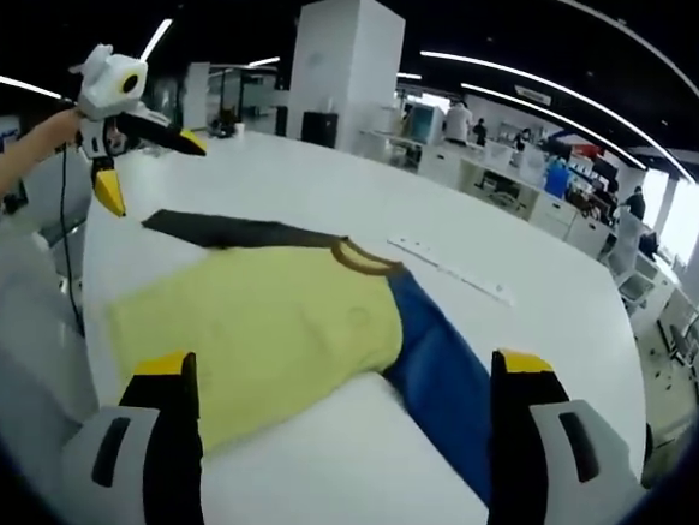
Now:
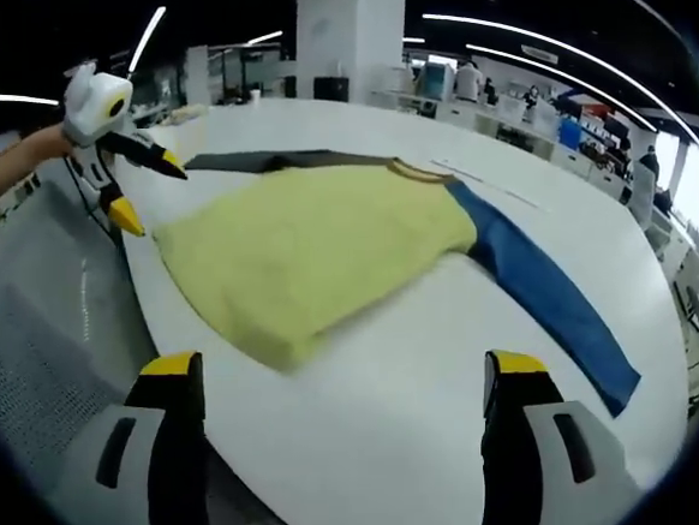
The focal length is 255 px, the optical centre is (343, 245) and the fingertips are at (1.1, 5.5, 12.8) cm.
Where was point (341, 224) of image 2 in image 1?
[260, 330]
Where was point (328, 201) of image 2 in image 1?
[257, 298]
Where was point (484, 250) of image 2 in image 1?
[402, 372]
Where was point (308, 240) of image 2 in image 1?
[226, 347]
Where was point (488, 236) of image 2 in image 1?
[413, 352]
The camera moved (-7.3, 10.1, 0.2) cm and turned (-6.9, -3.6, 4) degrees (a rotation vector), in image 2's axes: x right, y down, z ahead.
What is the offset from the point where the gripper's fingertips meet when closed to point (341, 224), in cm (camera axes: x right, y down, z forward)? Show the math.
In image 1: (260, 330)
Lens distortion: too large to triangulate
Depth by eye ~ 30.4 cm
Right of the camera = (x - centre x) * depth / focal length = (341 - 343) * 30.4 / 255 = -0.2 cm
Down from the camera = (y - centre y) * depth / focal length = (224 - 245) * 30.4 / 255 = -2.5 cm
From the fingertips = (right, down, depth) - fingertips = (-0.2, -2.5, 30.4) - (1.1, 5.5, 12.8) = (-1.3, -8.0, 17.6) cm
If I closed now, would that point be between the fingertips? no
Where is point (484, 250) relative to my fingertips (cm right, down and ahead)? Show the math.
In image 1: (402, 372)
Lens distortion: too large to triangulate
Depth by eye ~ 26.2 cm
Right of the camera ~ 16.3 cm
Down from the camera ~ 0.6 cm
From the fingertips = (right, down, depth) - fingertips = (16.3, 0.6, 26.2) - (1.1, 5.5, 12.8) = (15.2, -4.9, 13.4) cm
If I closed now, would that point be between the fingertips? no
